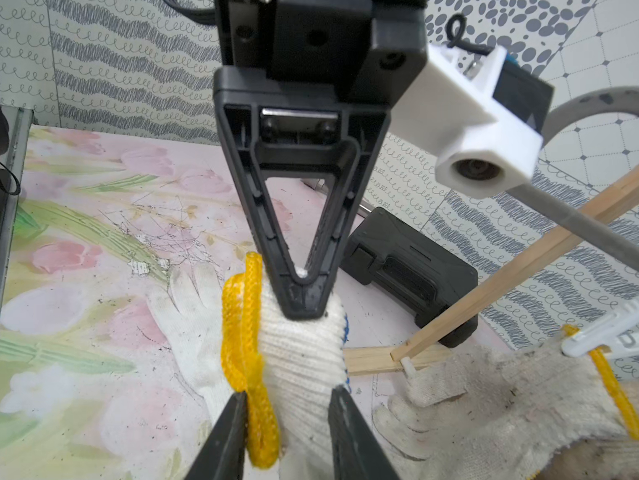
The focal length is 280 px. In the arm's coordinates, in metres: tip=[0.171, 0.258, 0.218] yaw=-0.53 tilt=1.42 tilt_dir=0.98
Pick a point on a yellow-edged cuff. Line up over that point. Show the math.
Yellow-edged cuff: at (248, 346)
Where the gripper would land: (287, 405)
Gap right in the image ≈ -0.017 m
Gap up in the image ≈ 0.011 m
Image right, in the arm's axes = (cos(yaw), sin(yaw)) = (cos(-0.53), sin(-0.53)) = (0.863, -0.506)
Image up, in the arm's axes = (-sin(yaw), cos(yaw)) = (0.506, 0.863)
Move = gap right × image right + gap up × image up = -0.017 × (0.863, -0.506) + 0.011 × (0.506, 0.863) = (-0.009, 0.018) m
New position = tip + move = (0.171, 0.258) + (-0.009, 0.018) = (0.162, 0.276) m
Length of the move = √((-0.009)² + 0.018²) = 0.02012 m
Lined up to begin with (within 0.02 m)? 0.02012 ≥ 0.02, so no
